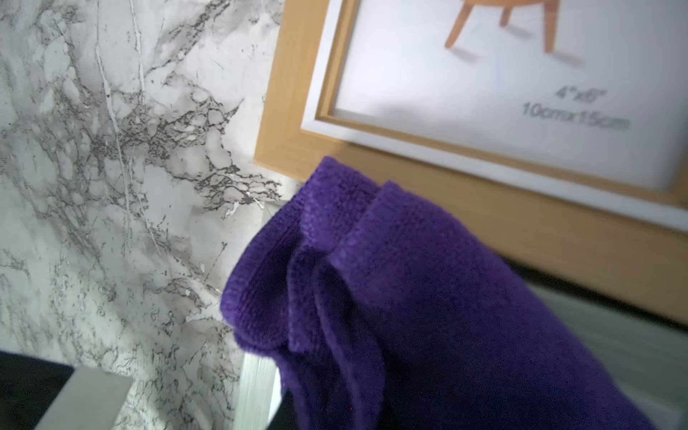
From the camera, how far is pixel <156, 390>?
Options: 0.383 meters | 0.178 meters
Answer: 0.178 meters
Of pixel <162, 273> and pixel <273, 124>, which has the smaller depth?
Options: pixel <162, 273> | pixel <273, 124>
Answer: pixel <273, 124>
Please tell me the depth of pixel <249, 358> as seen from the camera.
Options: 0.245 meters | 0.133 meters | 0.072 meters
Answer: 0.133 meters
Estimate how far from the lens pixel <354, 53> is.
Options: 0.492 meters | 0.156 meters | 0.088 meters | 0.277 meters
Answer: 0.088 meters
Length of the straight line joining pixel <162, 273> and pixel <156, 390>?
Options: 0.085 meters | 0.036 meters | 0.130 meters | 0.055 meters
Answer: 0.085 meters
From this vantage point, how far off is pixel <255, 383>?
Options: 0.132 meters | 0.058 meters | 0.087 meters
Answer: 0.132 meters
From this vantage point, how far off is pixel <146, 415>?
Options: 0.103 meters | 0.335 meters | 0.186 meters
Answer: 0.186 meters
